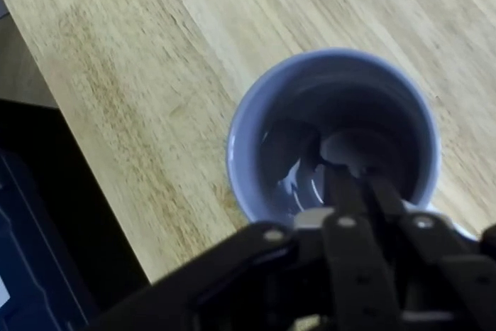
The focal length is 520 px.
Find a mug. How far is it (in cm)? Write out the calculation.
Location: (243, 123)
Edge pixels: (227, 148), (434, 120)
Span in the image = √((434 − 227)² + (148 − 120)²) = 209 px
Real span ≈ 8.1 cm
Depth = focal length × real span / span in the image = 520 × 8.1 / 209 = 20.2 cm
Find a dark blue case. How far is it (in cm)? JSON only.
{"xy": [12, 238], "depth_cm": 63.7}
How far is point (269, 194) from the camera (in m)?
0.242
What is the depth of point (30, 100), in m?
1.244
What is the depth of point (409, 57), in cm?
32.7
